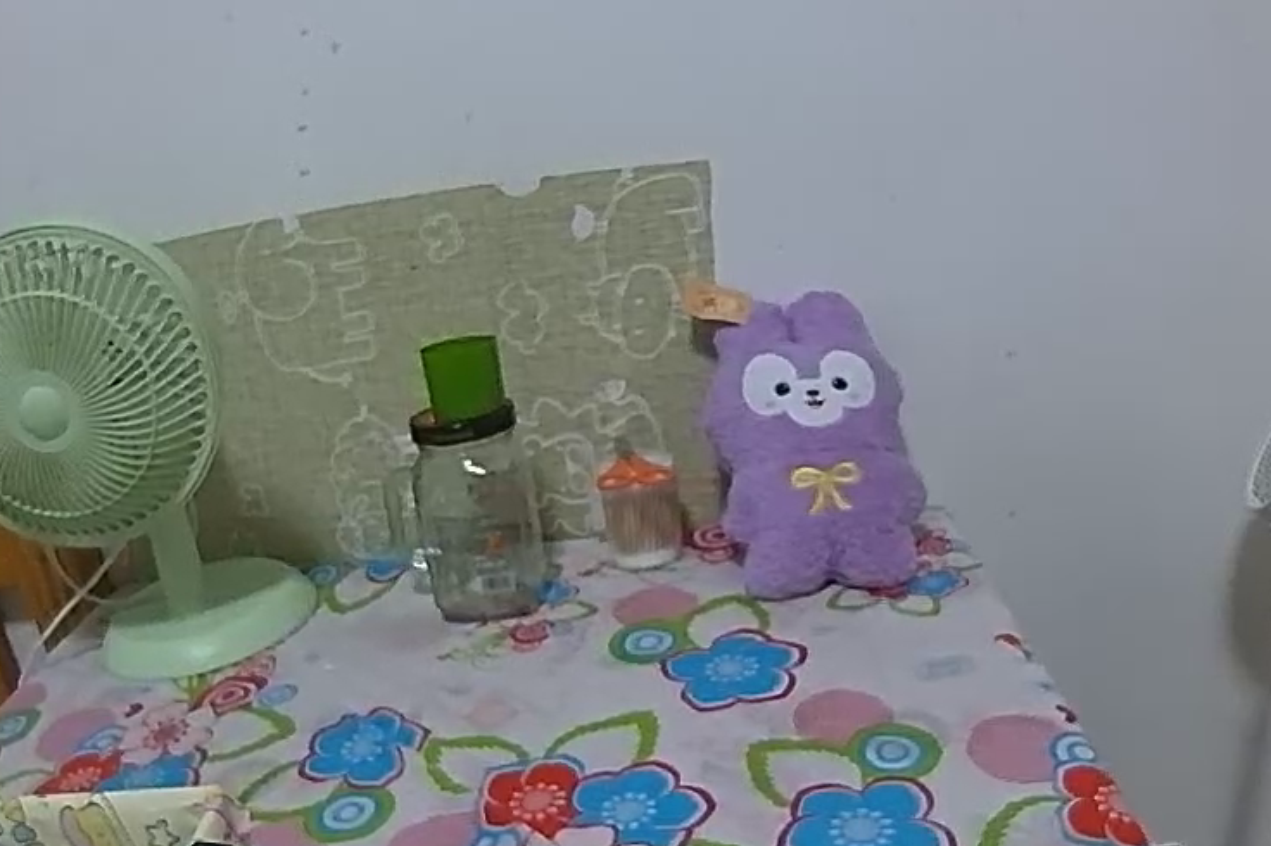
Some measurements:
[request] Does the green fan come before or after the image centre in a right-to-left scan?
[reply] after
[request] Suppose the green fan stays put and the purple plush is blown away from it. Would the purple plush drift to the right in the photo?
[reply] yes
